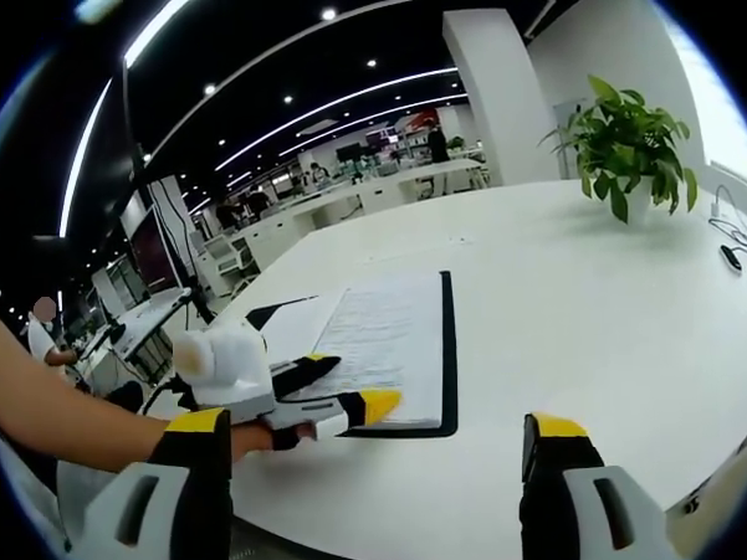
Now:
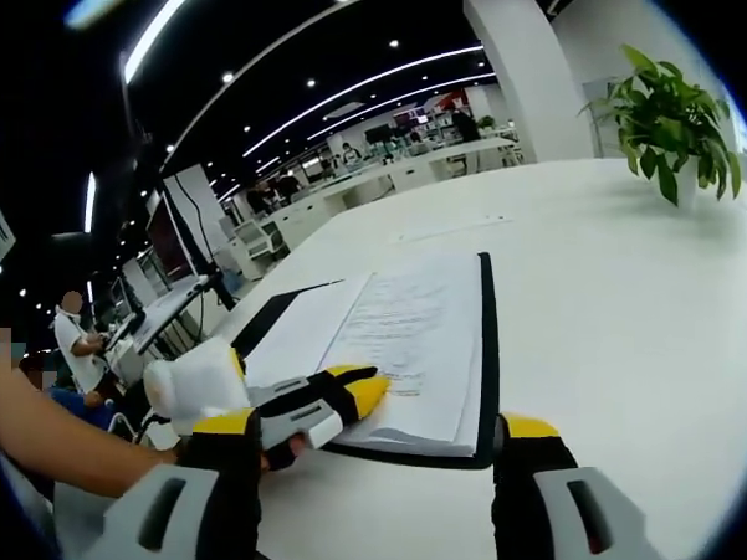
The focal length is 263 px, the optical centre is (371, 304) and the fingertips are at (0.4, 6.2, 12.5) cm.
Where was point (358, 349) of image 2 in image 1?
[339, 352]
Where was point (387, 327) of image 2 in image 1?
[362, 333]
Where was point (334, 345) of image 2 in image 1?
[318, 349]
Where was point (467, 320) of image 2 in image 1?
[431, 328]
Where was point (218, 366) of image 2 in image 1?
[249, 342]
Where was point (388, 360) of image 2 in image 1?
[365, 360]
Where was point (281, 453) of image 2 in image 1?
[288, 435]
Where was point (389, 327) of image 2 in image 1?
[364, 333]
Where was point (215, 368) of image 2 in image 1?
[247, 343]
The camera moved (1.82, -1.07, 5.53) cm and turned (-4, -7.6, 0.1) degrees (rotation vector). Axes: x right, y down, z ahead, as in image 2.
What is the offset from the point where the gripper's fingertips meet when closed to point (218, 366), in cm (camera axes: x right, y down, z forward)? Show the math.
In image 1: (249, 342)
Lens distortion: too large to triangulate
Depth by eye ≈ 14.5 cm
Right of the camera ≈ -9.9 cm
Down from the camera ≈ 4.0 cm
Offset = (right, down, depth) - fingertips = (-9.9, 4.0, 14.5) - (0.4, 6.2, 12.5) = (-10.3, -2.2, 2.0) cm
Between the fingers? no
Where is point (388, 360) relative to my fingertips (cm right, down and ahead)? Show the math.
In image 1: (365, 360)
Lens distortion: small
With the camera's turn undone = (365, 360) rotated by (4, 7.6, -0.1) degrees = (400, 341)
Disparity in y = 341 - 360 = -19 px
Pixels from centre = 341 - 304 = 37 px
Depth = (focal length * move down - pixels from centre * move ahead) / disparity = (263 * (-1.07) - 37 * 5.53) / (-19) = (-281.41 - 204.61) / (-19) = -486.02 / (-19) = 25.6 cm
Right of the camera ≈ 1.7 cm
Down from the camera ≈ 5.6 cm
Offset = (right, down, depth) - fingertips = (1.7, 5.6, 25.6) - (0.4, 6.2, 12.5) = (1.3, -0.6, 13.1) cm
Between the fingers? no
